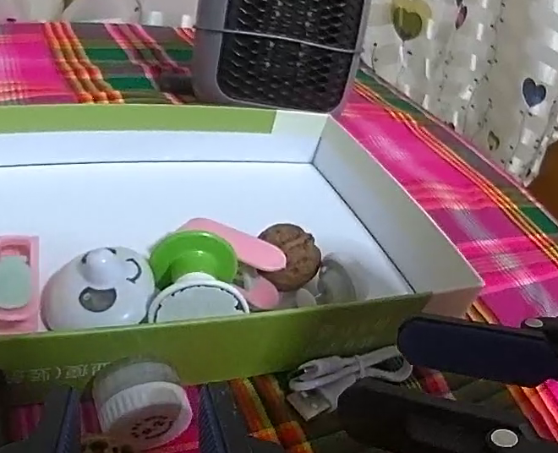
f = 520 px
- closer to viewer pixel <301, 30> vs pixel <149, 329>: Pixel <149, 329>.
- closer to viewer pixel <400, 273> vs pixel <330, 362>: Pixel <330, 362>.
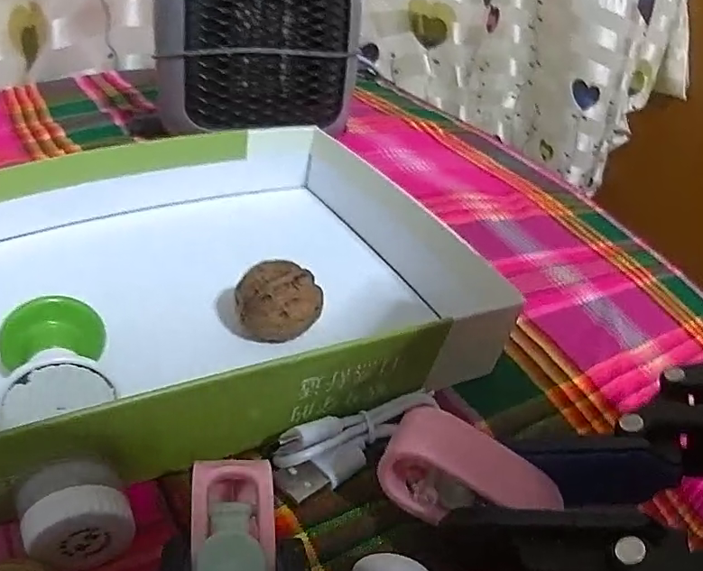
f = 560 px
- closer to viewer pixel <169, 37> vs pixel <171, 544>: Pixel <171, 544>.
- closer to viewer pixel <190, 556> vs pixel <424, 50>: Pixel <190, 556>.
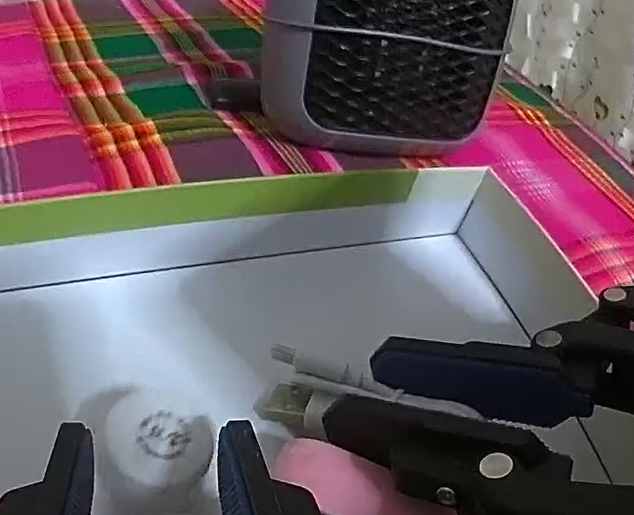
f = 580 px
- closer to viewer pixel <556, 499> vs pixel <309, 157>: Pixel <556, 499>.
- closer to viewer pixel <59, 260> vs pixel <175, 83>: Pixel <59, 260>.
